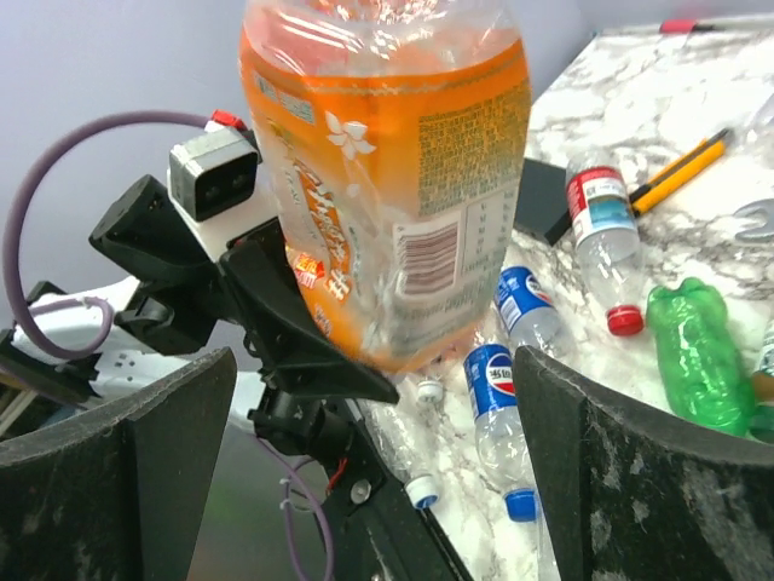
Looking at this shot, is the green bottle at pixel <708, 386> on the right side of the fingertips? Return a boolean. True
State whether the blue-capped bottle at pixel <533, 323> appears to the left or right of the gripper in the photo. right
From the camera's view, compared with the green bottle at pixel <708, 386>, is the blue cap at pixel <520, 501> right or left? left
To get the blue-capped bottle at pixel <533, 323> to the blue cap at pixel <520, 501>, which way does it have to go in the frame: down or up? down
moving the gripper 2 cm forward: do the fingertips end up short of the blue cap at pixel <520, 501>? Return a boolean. True
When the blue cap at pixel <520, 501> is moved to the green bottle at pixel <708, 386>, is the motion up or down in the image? up
